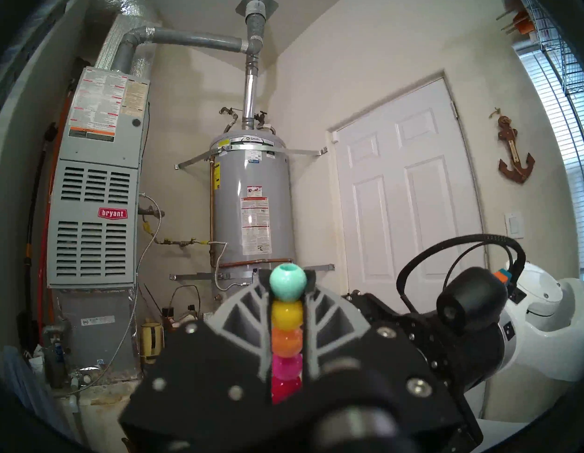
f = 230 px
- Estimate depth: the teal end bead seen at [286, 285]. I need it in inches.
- Its depth is about 4.0 inches.
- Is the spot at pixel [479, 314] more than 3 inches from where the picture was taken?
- Yes.
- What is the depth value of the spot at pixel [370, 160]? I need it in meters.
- Roughly 1.416 meters from the viewpoint.
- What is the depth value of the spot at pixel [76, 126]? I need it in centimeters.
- I'd estimate 77.6 centimeters.
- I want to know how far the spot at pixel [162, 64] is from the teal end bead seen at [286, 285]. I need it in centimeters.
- Just about 252.4 centimeters.
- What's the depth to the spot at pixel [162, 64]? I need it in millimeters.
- It's about 1769 millimeters away.
